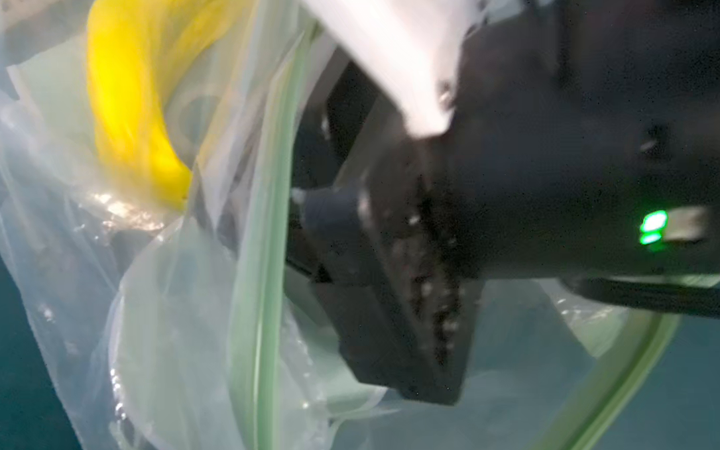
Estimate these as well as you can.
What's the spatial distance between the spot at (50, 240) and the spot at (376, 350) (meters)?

0.152 m

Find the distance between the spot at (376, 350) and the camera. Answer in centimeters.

10.3 cm

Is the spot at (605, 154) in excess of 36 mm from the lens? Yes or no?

yes

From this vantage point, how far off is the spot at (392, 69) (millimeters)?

82 mm

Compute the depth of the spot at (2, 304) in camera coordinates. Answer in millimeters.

160 mm

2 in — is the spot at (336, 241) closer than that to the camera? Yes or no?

no

